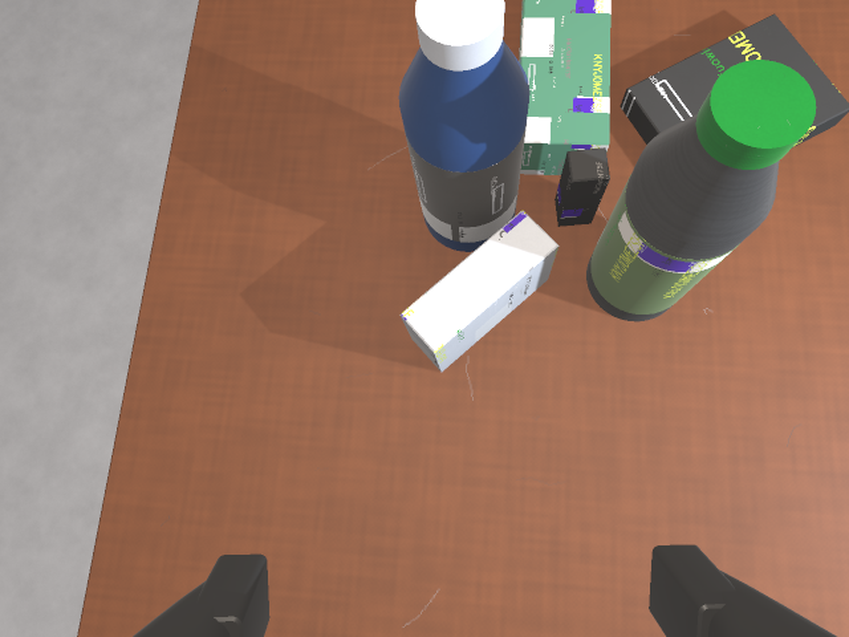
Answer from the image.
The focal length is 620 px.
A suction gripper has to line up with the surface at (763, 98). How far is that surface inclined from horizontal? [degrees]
Around 0°.
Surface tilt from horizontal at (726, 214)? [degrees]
Around 69°.
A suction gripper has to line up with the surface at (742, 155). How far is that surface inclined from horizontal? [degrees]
Around 90°.
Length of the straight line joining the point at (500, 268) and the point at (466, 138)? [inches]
Around 2.9 in.
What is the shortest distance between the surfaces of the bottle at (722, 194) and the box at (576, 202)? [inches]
Around 0.5 in.
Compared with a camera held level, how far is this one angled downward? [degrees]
Around 75°.
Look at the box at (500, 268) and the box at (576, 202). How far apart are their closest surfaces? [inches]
Around 1.0 in.
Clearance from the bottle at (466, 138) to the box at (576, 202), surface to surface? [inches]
Around 0.9 in.
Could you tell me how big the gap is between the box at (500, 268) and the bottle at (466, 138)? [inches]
Around 0.4 in.
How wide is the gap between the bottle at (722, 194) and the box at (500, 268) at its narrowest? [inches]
Around 0.8 in.
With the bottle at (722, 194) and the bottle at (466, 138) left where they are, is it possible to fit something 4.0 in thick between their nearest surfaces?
No.
